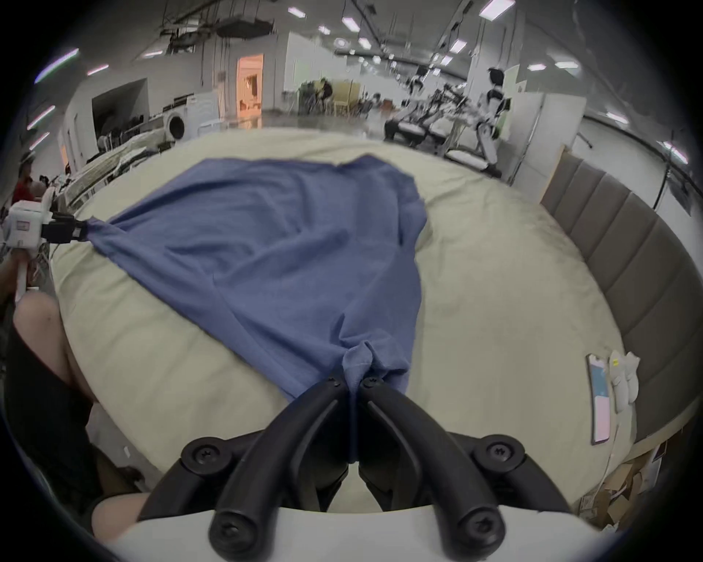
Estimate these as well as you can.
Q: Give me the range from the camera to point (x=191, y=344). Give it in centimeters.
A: 15.1 centimeters
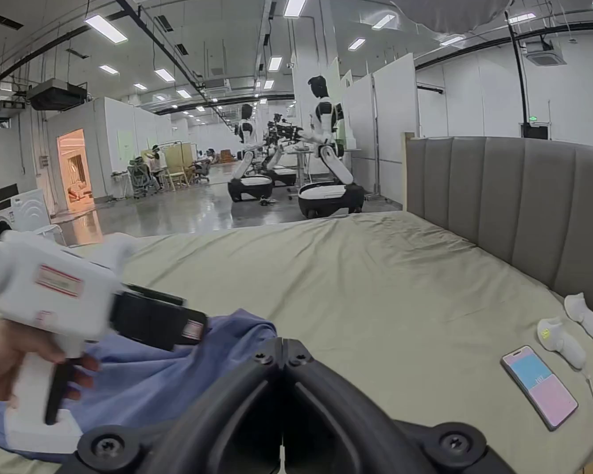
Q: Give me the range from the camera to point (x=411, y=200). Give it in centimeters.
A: 109.1 centimeters
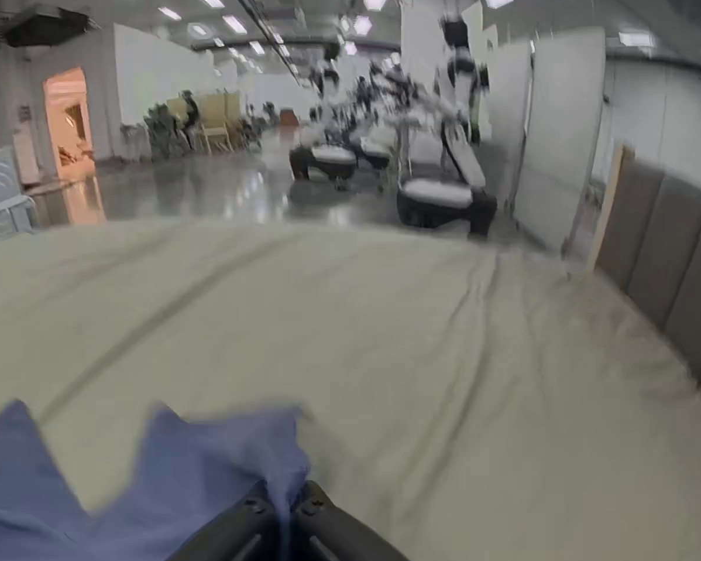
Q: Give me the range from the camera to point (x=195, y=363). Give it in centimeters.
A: 31.3 centimeters
